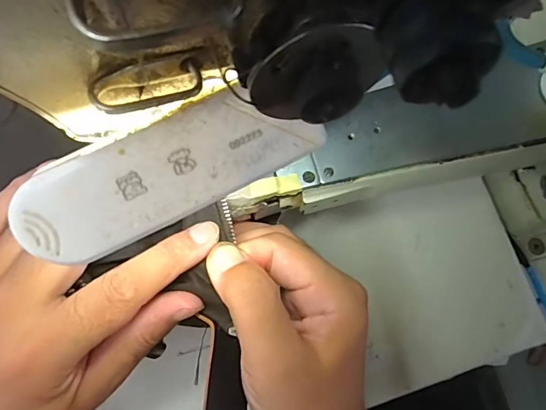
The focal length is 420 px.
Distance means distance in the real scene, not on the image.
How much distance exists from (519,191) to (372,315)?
155mm

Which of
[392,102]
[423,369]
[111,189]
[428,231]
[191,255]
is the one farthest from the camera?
[428,231]

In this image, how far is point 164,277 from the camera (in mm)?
190

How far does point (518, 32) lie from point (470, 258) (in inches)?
6.88

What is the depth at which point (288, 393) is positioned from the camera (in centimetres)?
17.7

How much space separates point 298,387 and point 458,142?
0.510 feet

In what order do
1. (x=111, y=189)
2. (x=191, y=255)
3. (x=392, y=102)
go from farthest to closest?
(x=392, y=102), (x=191, y=255), (x=111, y=189)

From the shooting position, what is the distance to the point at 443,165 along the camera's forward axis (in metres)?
0.230

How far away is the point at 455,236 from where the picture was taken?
0.347m

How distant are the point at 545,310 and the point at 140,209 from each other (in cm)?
35.8

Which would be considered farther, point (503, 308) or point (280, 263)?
point (503, 308)

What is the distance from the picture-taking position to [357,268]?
1.130 ft

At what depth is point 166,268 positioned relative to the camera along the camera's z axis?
0.624 feet

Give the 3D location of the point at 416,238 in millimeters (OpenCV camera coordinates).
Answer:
(122, 29, 349)

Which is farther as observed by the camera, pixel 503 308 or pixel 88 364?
pixel 503 308

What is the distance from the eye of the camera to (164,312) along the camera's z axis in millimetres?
198

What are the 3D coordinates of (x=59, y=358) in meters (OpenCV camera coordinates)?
(-0.085, 0.061, 0.173)

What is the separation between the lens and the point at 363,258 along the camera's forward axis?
1.130 feet

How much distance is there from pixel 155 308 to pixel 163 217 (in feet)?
0.351

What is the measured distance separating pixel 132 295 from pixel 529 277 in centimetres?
32.2

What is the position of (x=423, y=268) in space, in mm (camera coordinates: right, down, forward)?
(127, 54, 345)

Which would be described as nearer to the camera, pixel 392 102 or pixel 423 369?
pixel 392 102

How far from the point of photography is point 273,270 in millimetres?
209
